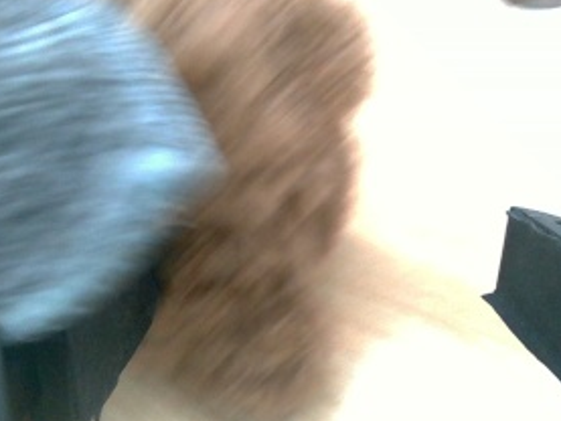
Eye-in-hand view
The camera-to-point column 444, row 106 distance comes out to 24.4 cm.
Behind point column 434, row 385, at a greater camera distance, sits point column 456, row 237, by 3.9 cm.
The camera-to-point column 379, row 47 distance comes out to 30.7 cm.
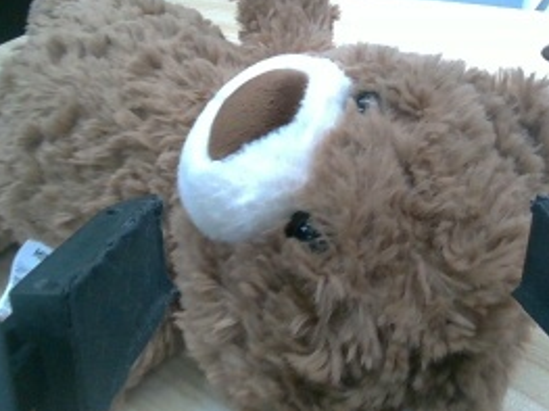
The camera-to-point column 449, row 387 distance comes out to 11.5 cm.
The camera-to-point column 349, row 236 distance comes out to 11.6 cm.
